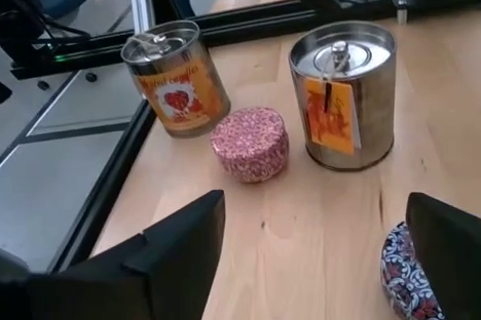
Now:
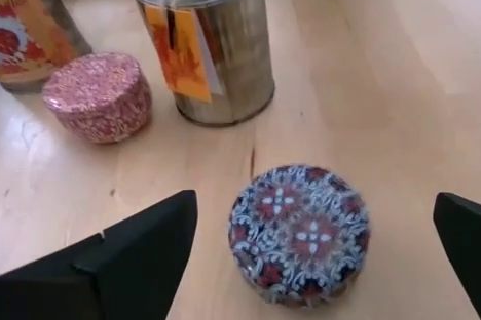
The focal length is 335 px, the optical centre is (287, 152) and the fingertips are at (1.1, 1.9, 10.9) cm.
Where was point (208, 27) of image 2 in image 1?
[355, 94]
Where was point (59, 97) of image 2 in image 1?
[224, 146]
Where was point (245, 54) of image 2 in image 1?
[377, 113]
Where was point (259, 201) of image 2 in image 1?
[408, 244]
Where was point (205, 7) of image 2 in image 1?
[354, 79]
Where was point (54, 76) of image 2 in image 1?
[218, 127]
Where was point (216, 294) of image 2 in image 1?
out of view
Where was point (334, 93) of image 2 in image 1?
[452, 142]
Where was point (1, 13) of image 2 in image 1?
[181, 80]
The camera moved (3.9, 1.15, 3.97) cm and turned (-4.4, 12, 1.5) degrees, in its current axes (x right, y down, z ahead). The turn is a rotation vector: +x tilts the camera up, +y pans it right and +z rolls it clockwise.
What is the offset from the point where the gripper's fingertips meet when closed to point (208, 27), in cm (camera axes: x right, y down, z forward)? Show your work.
In image 1: (355, 94)
Lens distortion: small
Corrected for the turn = (355, 94) rotated by (4.4, -12, -1.5) degrees = (283, 68)
Shift in x = 283 - 208 = 75 px
Pixels from centre = 283 - 287 = -4 px
Depth = (focal length · move right - pixels from centre · move ahead) / shift = (335 · 3.9 - (-4) · 3.97) / 75 = (1306.5 - (-15.88)) / 75 = 1322.38 / 75 = 17.6 cm
Right of the camera = (x - centre x) · depth / focal length = (208 - 287) · 17.6 / 335 = -4.2 cm
Down from the camera = (y - centre y) · depth / focal length = (27 - 152) · 17.6 / 335 = -6.6 cm
From the fingertips = (right, down, depth) - fingertips = (-4.2, -6.6, 17.6) - (1.1, 1.9, 10.9) = (-5.3, -8.5, 6.7) cm
Between the fingers? no
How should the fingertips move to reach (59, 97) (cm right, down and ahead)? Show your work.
In image 1: (224, 146)
Lens distortion: small
Corrected for the turn = (224, 146) rotated by (4.4, -12, -1.5) degrees = (146, 122)
Shift in x = 146 - 59 = 87 px
Pixels from centre = 146 - 287 = -141 px
Depth = (focal length · move right - pixels from centre · move ahead) / shift = (335 · 3.9 - (-141) · 3.97) / 87 = (1306.5 - (-559.77)) / 87 = 1866.27 / 87 = 21.5 cm
Right of the camera ≈ -14.9 cm
Down from the camera ≈ -3.5 cm
From the fingertips = (right, down, depth) - fingertips = (-14.9, -3.5, 21.5) - (1.1, 1.9, 10.9) = (-16.0, -5.4, 10.6) cm
Between the fingers? no
